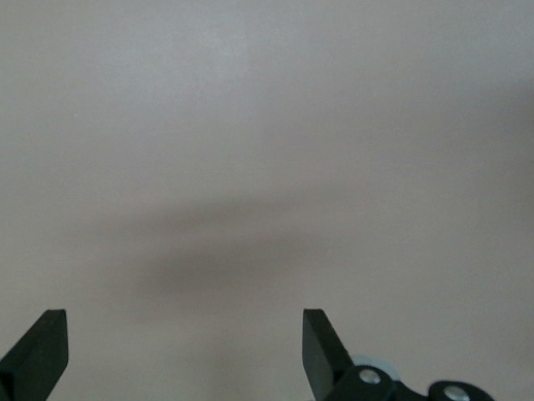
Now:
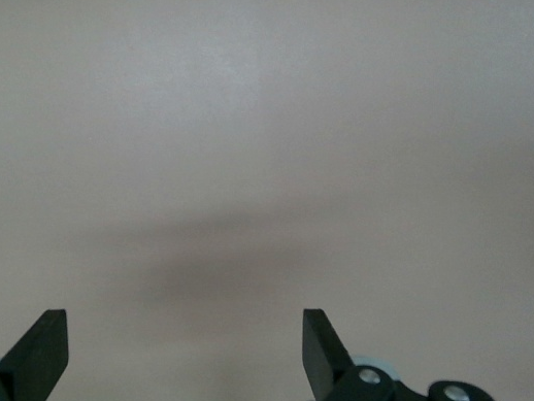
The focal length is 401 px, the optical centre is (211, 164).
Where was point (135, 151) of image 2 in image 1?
[122, 127]
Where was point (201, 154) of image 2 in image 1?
[190, 129]
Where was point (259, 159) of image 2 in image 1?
[249, 133]
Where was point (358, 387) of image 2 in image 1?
on the gripper
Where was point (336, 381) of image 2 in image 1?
on the gripper
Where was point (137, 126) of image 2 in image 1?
[124, 101]
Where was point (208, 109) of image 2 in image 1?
[196, 83]
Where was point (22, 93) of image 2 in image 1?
[4, 69]
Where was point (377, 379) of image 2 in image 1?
on the gripper
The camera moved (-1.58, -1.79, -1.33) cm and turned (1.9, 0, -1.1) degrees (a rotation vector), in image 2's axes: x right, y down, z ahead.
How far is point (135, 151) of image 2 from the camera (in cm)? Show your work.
Match in image 1: (122, 127)
Lens distortion: small
Without the rotation = (122, 127) rotated by (-1.9, 0, 1.1) degrees = (123, 139)
Disparity in x = 123 - 135 = -12 px
Pixels from centre = 123 - 211 = -88 px
Depth = (focal length * move right - pixels from centre * move ahead) / disparity = (401 * (-1.58) - (-88) * (-1.33)) / (-12) = (-633.58 - 117.04) / (-12) = -750.62 / (-12) = 62.6 cm
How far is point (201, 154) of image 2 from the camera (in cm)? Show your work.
Match in image 1: (190, 129)
Lens distortion: small
Without the rotation = (190, 129) rotated by (-1.9, 0, 1.1) degrees = (191, 142)
Disparity in y = 142 - 154 = -12 px
Pixels from centre = 142 - 164 = -22 px
Depth = (focal length * move down - pixels from centre * move ahead) / disparity = (401 * (-1.79) - (-22) * (-1.33)) / (-12) = (-717.79 - 29.26) / (-12) = -747.05 / (-12) = 62.3 cm
